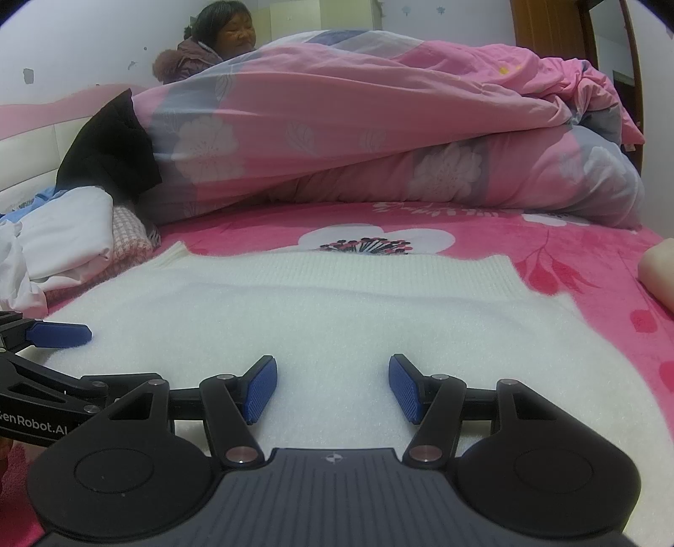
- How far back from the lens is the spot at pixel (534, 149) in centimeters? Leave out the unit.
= 41.8
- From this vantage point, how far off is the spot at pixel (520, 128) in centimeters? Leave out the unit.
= 40.3
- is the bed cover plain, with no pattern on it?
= No, it has a floral pattern.
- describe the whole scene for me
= A white knitted garment is laid out on a bed with a bright pink floral cover, with a black gripper with blue tips in front of it. Behind it is a bulky pink and grey quilt, with a pile of folded fabric and a black item on the left. A person is partly visible in the background near the wall.
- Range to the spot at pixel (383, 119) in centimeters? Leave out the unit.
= 37.9
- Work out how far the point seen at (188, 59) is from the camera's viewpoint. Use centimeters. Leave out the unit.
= 67.2
